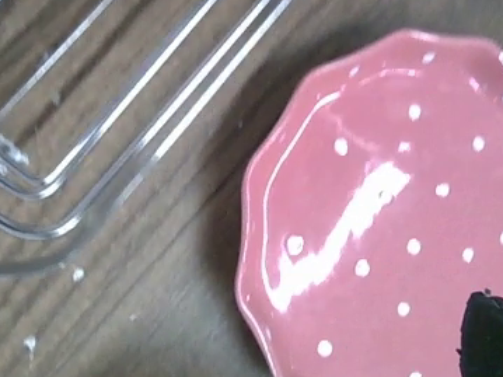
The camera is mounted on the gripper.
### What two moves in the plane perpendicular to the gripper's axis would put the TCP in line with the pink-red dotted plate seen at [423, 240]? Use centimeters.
right: 9.9 cm; down: 8.8 cm

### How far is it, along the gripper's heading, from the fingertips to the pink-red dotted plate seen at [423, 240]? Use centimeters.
14.7 cm

